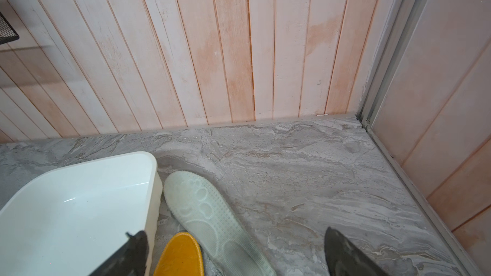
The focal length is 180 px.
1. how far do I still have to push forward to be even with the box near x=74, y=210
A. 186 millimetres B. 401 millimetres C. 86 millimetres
A
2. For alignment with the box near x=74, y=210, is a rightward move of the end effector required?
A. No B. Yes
A
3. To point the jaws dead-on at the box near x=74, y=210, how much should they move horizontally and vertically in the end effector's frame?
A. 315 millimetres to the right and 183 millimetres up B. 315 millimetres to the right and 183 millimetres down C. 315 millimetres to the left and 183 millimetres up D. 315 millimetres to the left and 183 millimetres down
D
